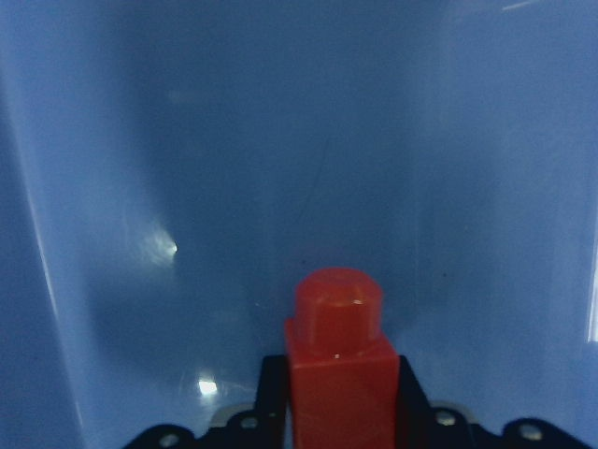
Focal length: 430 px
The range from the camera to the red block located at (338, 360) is 12.7 centimetres.
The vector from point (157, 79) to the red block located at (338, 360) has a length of 9.7 centimetres.
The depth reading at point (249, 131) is 13.4 centimetres.
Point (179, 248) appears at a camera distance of 13.8 centimetres.
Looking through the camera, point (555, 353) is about 17.4 centimetres away.
